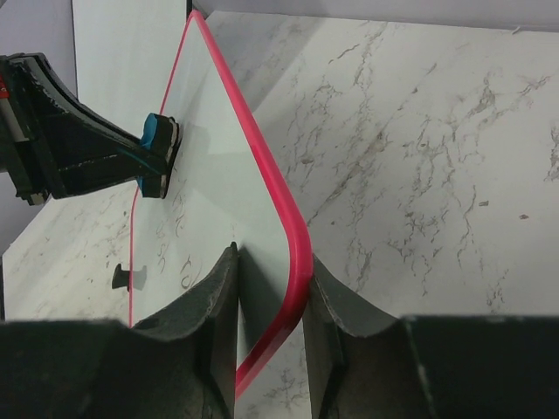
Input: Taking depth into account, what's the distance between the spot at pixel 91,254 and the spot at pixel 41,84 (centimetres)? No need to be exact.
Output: Roughly 37 cm.
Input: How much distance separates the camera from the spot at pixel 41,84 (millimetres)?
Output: Approximately 226 mm.
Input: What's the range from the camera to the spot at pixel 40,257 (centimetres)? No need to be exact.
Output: It's roughly 62 cm from the lens.
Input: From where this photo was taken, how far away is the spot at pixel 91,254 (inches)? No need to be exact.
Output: The camera is 21 in from the spot at pixel 91,254.
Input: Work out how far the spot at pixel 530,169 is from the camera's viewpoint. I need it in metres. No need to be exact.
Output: 0.26 m or so.
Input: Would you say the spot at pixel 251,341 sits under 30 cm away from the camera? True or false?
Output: True
